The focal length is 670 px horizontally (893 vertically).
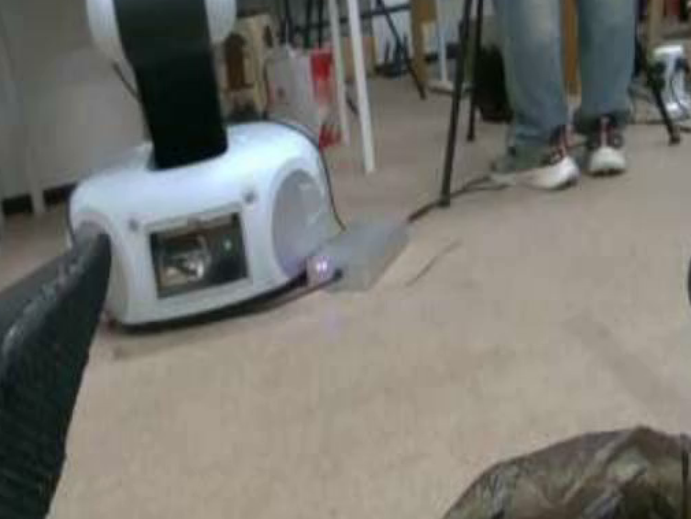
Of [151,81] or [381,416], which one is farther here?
[151,81]

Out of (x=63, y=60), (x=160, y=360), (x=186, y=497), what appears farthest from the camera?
(x=63, y=60)

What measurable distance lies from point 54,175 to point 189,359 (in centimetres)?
140.5

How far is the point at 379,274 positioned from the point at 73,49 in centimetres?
142.1

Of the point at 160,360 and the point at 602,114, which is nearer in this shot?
the point at 160,360

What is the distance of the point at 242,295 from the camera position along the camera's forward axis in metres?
1.192

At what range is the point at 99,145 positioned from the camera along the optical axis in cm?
224.3

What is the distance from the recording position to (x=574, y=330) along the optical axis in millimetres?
980

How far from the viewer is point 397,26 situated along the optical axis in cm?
341.3

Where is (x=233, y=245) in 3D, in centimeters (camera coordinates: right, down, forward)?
(-20.0, -1.8, 117.4)

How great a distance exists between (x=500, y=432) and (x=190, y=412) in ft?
1.400

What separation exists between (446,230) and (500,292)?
0.303 meters

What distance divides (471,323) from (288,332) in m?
0.300

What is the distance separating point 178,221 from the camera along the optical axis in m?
1.137

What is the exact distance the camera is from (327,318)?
1146 millimetres

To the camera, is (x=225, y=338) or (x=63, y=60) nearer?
(x=225, y=338)

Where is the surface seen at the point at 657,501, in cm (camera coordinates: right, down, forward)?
(10.7, 6.3, 23.2)

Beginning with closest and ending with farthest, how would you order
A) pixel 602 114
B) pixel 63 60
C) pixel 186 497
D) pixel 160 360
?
pixel 186 497 → pixel 160 360 → pixel 602 114 → pixel 63 60

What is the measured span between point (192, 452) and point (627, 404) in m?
0.535

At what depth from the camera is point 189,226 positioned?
1143 millimetres

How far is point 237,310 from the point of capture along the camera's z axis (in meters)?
1.225

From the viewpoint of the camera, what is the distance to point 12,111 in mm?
2152

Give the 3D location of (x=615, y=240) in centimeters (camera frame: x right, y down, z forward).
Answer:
(48.8, -2.5, 123.3)
